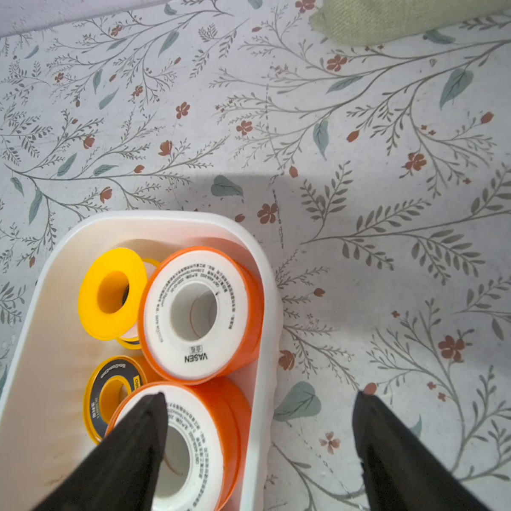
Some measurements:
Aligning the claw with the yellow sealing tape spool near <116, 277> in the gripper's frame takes 10.4cm left and 2.0cm down.
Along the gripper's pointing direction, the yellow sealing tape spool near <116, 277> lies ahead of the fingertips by 11.2cm.
